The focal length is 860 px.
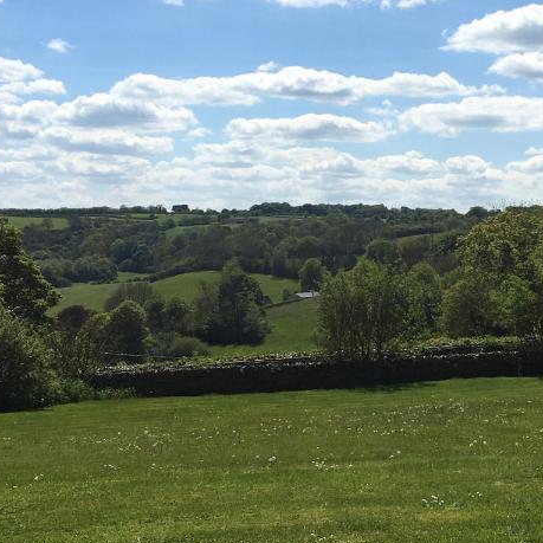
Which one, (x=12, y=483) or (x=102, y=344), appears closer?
(x=12, y=483)

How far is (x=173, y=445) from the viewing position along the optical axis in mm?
18358

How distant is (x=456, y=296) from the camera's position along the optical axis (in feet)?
175

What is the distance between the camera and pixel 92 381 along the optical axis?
3360 cm

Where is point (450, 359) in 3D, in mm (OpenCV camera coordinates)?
(6928, 3382, 33120)

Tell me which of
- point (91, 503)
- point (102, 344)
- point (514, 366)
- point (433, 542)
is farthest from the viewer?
point (102, 344)

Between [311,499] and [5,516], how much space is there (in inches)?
155

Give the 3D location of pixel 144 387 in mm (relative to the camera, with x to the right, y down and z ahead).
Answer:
(-4714, 4343, 33436)

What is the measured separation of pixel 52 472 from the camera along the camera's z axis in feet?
49.7

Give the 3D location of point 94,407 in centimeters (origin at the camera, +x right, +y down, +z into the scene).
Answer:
(-580, 446, 2944)

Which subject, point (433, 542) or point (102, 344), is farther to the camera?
point (102, 344)

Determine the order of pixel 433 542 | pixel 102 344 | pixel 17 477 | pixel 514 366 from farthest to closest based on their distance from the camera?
pixel 102 344
pixel 514 366
pixel 17 477
pixel 433 542

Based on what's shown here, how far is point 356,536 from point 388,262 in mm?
27754

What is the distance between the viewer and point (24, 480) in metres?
14.5

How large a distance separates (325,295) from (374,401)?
7776 millimetres

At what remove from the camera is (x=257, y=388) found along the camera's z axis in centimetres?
3268

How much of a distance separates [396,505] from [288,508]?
1378 mm

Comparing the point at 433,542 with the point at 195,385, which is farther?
the point at 195,385

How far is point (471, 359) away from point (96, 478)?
21.7 m

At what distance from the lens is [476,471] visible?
13.1 metres

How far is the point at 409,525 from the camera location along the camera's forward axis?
9.81 metres

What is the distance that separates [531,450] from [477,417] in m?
5.78

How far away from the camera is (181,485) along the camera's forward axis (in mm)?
13163
